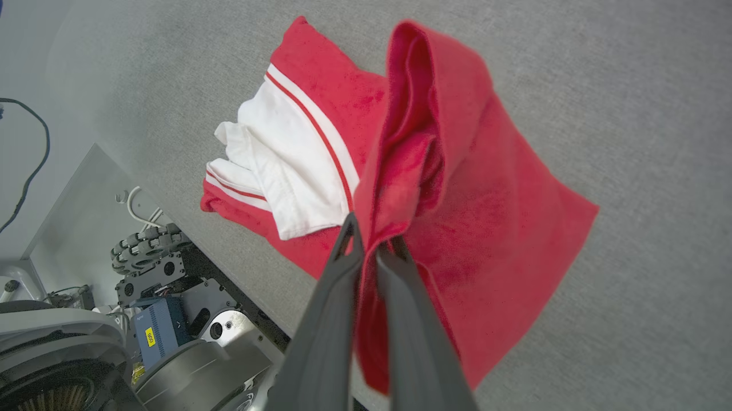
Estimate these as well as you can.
**Question:** Is point (314, 28) out past 50 centimeters from the camera?
**Answer:** No.

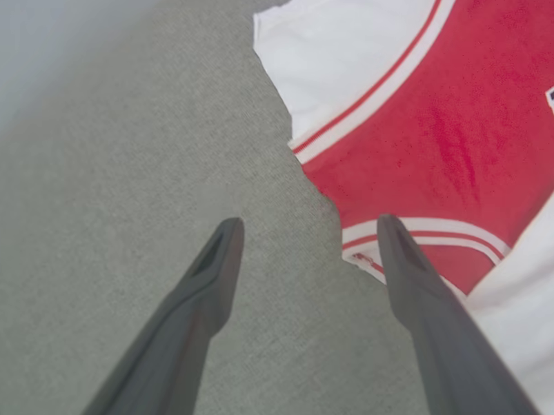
**Question:** Is point (128, 370) out past 9.3 centimeters from the camera?
**Answer:** No.

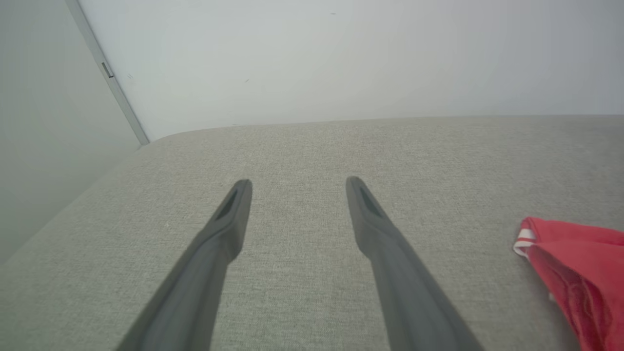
**Question:** Is point (356, 87) out past 30 centimeters from the camera?
**Answer:** Yes.

